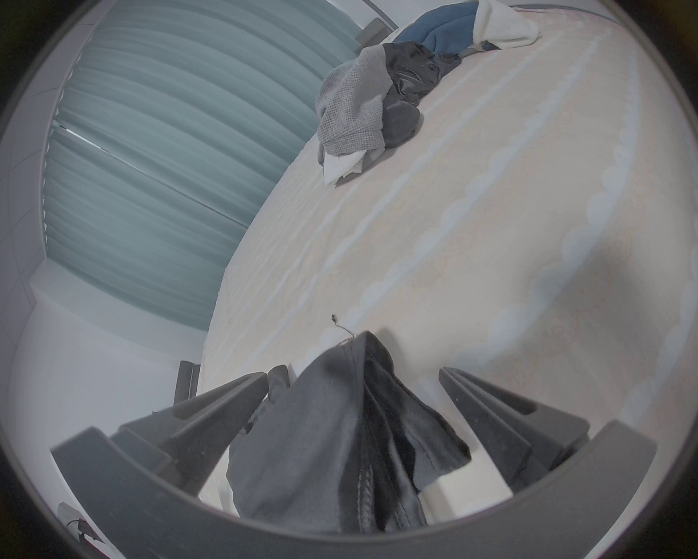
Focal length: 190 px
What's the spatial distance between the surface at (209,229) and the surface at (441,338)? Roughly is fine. A straight line from the surface at (209,229) to the surface at (441,338) would be 176 cm long.
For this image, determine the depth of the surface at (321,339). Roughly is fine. From the lens, the surface at (321,339) is about 17 cm away.
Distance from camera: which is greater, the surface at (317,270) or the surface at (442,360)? Given the surface at (317,270) and the surface at (442,360), the farther one from the lens is the surface at (317,270).
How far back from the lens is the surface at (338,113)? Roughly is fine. Seen from the camera, the surface at (338,113) lies at a depth of 18 cm.
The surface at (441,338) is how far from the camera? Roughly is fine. In camera coordinates, the surface at (441,338) has a depth of 10 cm.
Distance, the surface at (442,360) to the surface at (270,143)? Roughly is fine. The straight-line distance between the surface at (442,360) and the surface at (270,143) is 150 cm.
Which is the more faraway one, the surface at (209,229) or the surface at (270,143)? Of the surface at (209,229) and the surface at (270,143), the one with the larger depth is the surface at (209,229).
